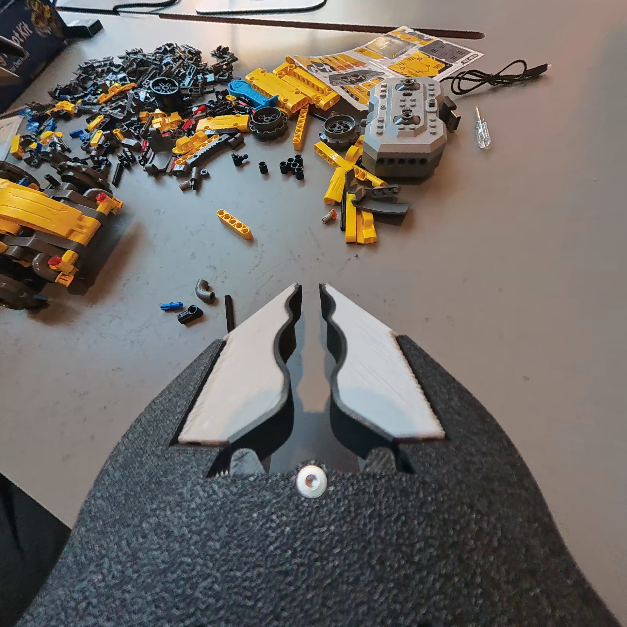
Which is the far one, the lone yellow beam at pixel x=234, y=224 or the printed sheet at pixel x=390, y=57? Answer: printed sheet
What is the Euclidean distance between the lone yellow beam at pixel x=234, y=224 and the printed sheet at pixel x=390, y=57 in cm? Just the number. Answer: 30.6
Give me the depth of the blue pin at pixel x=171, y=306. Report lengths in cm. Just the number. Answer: 19.2
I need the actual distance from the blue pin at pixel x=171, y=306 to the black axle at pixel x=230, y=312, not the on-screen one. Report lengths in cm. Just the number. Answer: 4.5
